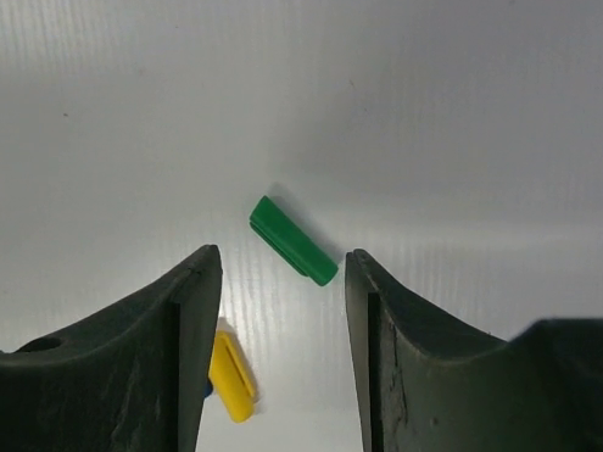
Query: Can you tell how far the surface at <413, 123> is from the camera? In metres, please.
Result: 0.179
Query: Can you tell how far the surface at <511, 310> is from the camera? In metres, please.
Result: 0.194
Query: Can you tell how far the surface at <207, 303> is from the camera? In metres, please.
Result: 0.126
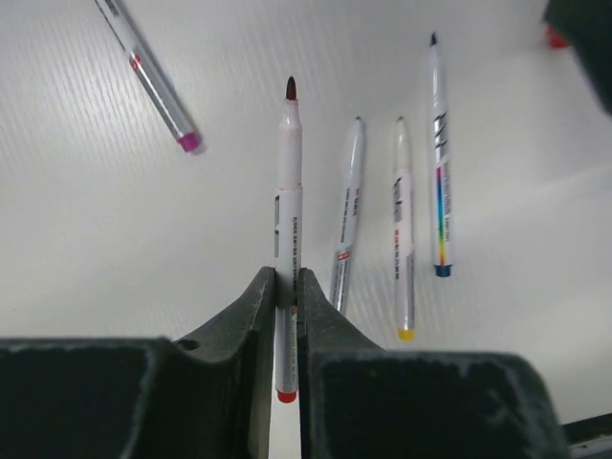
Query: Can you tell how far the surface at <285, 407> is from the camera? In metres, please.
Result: 0.237
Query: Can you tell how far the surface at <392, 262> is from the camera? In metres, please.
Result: 0.223
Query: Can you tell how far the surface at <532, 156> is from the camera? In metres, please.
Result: 0.216
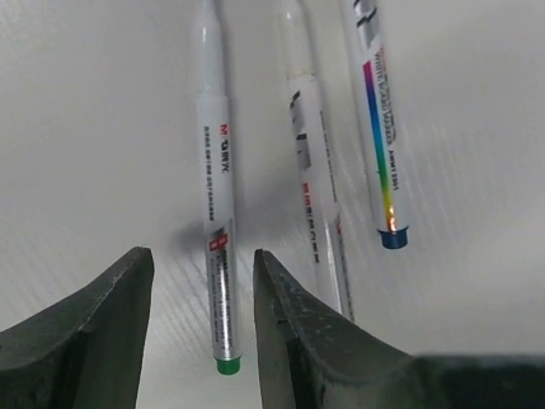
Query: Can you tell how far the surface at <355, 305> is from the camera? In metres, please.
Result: 0.188
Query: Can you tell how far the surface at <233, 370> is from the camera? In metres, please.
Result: 0.183
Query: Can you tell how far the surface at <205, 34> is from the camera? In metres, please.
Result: 0.147
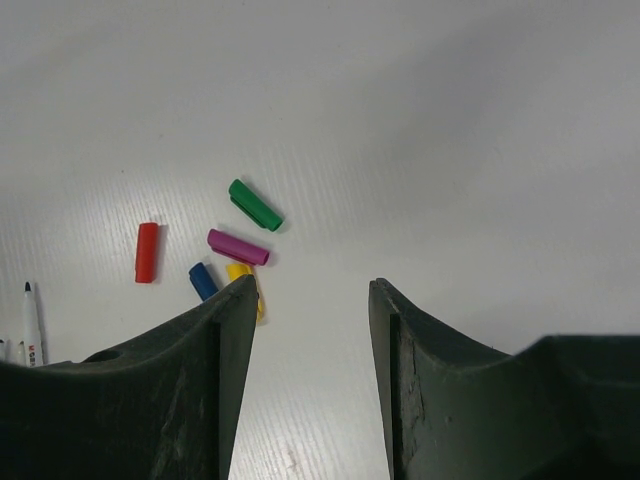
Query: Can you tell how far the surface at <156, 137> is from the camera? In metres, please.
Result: 0.280
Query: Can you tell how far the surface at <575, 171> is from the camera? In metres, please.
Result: 0.243
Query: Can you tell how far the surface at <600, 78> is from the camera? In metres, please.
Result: 0.244
